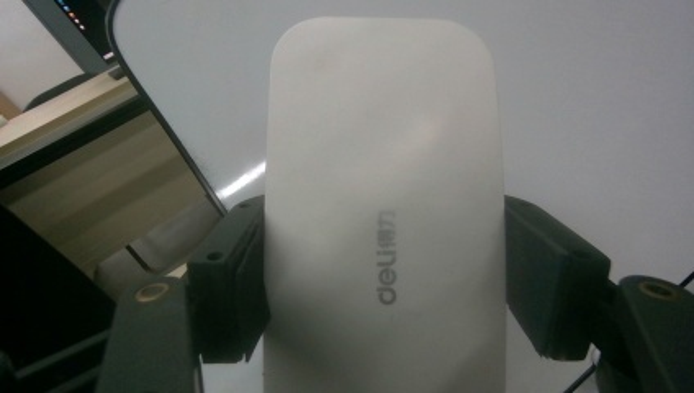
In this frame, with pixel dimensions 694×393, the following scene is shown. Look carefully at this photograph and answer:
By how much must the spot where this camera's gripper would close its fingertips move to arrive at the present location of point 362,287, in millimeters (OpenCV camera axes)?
(-6, 15, -27)

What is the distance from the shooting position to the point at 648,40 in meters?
0.211

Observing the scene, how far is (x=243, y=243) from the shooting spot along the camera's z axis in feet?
0.251

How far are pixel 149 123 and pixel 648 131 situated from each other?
4.528 feet

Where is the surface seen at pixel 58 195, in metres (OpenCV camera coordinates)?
(-1.021, -0.004, 1.243)

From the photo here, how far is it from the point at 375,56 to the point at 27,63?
5.236 metres

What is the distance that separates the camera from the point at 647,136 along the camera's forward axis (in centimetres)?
20.5

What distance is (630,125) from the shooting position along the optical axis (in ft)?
0.668

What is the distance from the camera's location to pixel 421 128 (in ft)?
0.300

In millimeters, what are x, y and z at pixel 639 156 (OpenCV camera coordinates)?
(168, -23, 203)

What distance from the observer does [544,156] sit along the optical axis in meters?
0.193

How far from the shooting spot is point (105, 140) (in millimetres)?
1217

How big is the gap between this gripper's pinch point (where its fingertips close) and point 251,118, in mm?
99

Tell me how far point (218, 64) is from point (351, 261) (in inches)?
5.57

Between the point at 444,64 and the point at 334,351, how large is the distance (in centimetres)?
7.8

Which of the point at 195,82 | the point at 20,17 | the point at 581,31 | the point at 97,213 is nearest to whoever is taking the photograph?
the point at 195,82

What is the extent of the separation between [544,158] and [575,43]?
0.072 metres

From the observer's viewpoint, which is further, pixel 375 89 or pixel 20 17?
pixel 20 17

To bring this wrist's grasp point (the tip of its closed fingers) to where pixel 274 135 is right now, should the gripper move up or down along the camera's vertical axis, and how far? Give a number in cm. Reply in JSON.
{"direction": "up", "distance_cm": 2.3}

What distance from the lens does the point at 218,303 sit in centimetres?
6.9

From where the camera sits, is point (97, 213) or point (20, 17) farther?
point (20, 17)

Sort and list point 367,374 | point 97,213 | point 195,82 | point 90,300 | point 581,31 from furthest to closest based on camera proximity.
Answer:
point 97,213 > point 90,300 > point 581,31 > point 195,82 > point 367,374

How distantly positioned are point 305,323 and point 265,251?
0.066 ft

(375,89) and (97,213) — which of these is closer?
(375,89)

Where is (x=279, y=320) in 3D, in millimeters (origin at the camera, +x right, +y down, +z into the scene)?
(-17, 30, 87)

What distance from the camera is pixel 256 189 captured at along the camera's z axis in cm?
17.4

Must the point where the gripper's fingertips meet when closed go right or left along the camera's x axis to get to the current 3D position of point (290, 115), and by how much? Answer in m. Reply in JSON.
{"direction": "left", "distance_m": 0.024}
